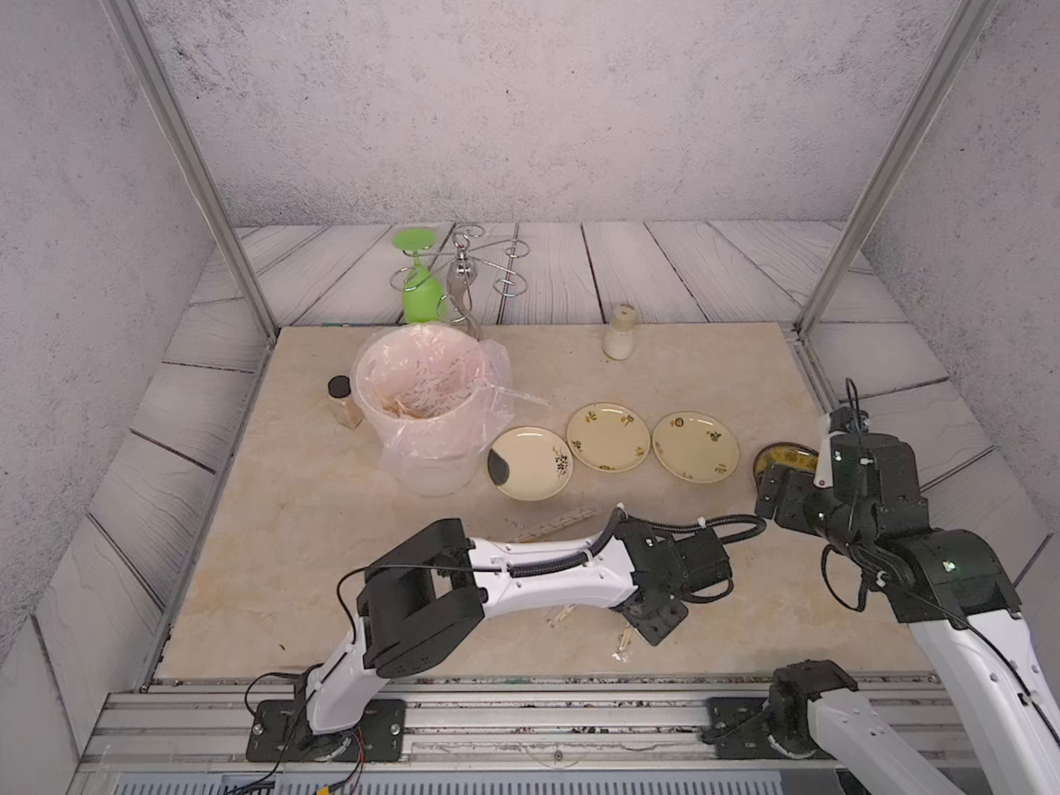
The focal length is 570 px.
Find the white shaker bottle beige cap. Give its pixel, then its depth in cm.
(620, 343), 117.0 cm
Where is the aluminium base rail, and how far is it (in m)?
(492, 724), 0.759 m
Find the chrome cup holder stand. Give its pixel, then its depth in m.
(464, 259), 0.925 m
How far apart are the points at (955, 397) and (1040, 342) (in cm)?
16.3
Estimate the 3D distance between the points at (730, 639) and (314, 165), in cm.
101.2
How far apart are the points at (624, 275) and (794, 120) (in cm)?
39.8
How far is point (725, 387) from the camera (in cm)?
113.5
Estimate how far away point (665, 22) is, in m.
0.82
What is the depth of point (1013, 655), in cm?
42.0
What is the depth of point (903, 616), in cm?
46.8
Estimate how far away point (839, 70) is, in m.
0.88
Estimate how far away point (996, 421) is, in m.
0.79
